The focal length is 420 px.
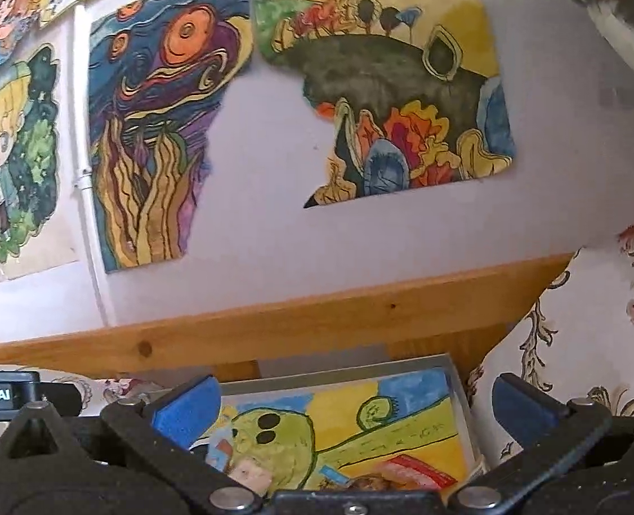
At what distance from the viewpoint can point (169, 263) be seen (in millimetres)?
510

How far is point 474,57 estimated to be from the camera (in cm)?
40.9

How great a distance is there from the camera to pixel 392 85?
432 millimetres

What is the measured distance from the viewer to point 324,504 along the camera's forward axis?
0.05m

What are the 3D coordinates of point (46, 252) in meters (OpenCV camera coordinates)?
(-0.417, -0.012, 0.550)

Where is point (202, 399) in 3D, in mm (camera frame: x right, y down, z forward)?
(-34, 41, 114)

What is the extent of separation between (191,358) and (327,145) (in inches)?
11.04

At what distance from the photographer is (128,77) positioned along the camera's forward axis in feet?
1.60

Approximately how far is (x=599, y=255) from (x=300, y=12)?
1.341ft

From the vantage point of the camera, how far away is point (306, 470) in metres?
0.32

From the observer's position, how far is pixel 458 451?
0.29 metres

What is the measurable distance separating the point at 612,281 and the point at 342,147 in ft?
1.02

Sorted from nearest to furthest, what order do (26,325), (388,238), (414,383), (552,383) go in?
(552,383) → (414,383) → (388,238) → (26,325)

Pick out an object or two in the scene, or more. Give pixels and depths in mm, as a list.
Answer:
- red-and-white packet (416, 470): 281 mm
- small pale packet (251, 475): 286 mm

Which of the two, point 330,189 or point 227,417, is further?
point 330,189

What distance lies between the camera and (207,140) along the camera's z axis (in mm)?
480

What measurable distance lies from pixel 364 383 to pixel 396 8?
1.355 feet
